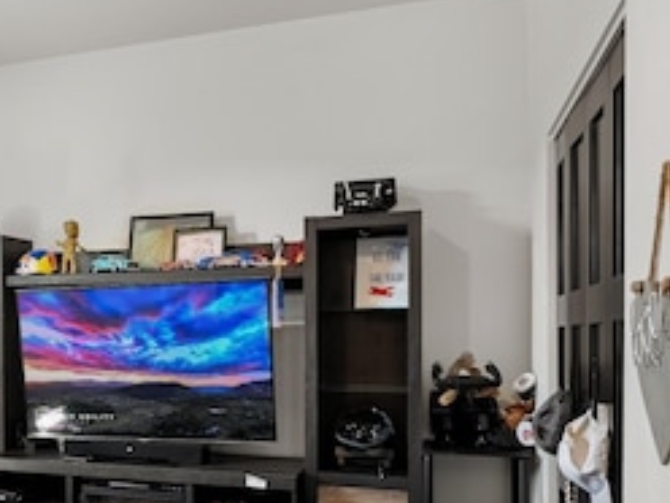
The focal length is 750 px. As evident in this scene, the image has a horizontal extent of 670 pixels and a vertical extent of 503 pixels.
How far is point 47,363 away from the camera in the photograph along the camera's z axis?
3654 millimetres

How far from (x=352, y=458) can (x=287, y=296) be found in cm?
86

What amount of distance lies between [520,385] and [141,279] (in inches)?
70.2

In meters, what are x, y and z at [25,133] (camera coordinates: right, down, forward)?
(-1.82, -0.69, 4.24)

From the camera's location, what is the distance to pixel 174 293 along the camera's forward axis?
3.55 m

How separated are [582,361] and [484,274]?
4.16 ft

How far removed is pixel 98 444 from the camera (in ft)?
11.8

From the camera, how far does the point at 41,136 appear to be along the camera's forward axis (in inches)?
166

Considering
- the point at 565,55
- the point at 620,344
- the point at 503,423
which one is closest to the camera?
the point at 620,344

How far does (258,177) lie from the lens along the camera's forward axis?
157 inches

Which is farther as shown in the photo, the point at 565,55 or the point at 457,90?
the point at 457,90

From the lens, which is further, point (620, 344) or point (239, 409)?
point (239, 409)

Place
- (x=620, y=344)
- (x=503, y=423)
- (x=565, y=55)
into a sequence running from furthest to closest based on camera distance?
(x=503, y=423), (x=565, y=55), (x=620, y=344)

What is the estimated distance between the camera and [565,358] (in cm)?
279

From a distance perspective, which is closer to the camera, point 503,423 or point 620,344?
point 620,344

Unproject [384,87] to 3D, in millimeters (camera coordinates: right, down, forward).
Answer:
(193, -769, 3960)

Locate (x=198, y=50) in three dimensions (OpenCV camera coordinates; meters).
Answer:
(-0.77, -1.05, 4.14)

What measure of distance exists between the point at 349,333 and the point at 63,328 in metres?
1.45

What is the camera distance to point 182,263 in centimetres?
378

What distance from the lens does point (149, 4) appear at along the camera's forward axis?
3739 millimetres

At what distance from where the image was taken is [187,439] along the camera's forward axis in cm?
352

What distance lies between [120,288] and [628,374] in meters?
2.45

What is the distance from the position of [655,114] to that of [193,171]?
272cm
